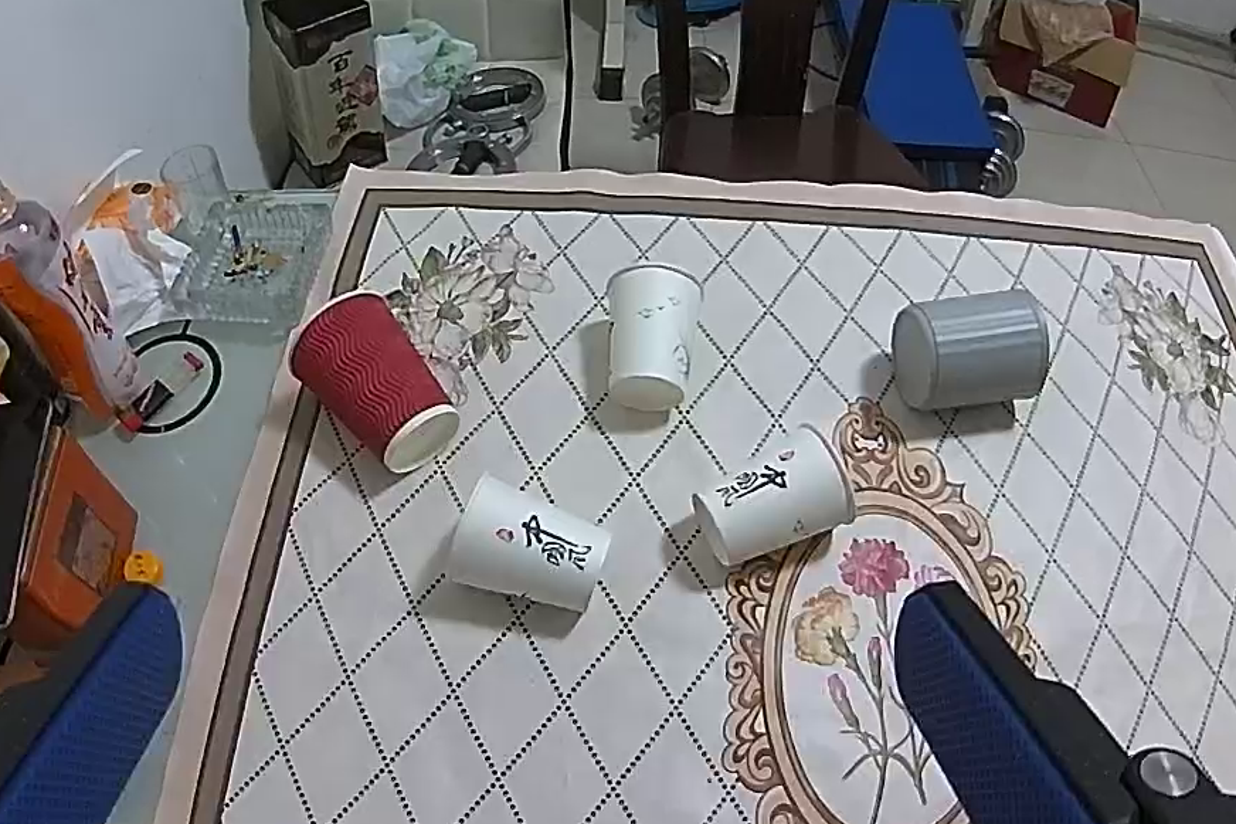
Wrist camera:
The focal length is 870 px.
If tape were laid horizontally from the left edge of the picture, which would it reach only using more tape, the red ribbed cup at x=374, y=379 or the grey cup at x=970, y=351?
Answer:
the grey cup
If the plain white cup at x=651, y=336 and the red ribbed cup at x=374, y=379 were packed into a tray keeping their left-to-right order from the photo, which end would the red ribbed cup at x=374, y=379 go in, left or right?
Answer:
left
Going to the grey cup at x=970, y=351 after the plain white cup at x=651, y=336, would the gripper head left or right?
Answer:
right
